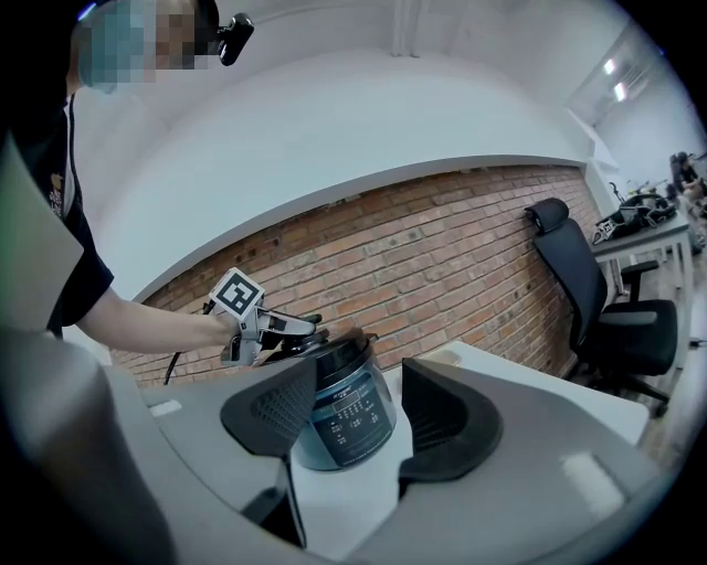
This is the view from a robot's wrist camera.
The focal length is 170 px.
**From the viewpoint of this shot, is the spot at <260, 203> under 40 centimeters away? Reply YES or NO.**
NO

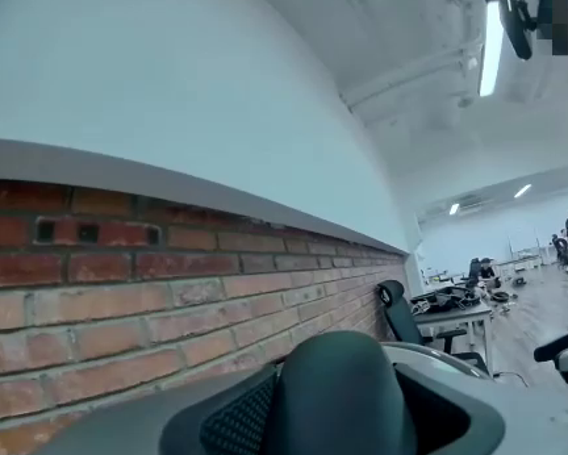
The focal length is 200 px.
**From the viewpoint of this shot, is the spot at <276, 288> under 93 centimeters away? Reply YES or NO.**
YES

